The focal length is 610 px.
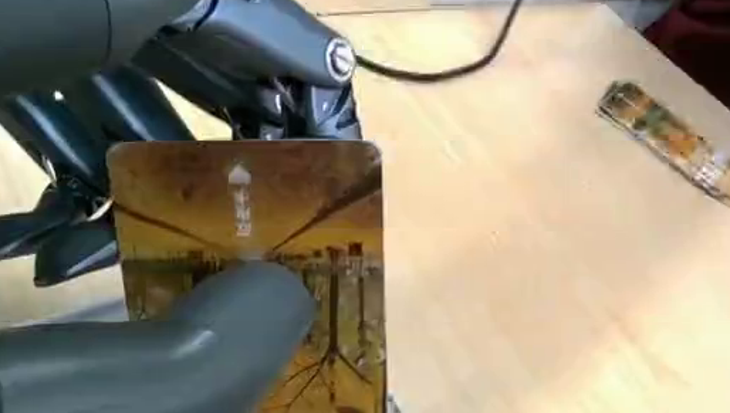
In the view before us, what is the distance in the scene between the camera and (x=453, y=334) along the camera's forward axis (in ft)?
0.787

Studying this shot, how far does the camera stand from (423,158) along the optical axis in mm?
301

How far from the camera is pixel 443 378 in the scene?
225 millimetres

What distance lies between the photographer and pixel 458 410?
0.717ft

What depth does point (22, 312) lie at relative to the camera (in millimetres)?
181
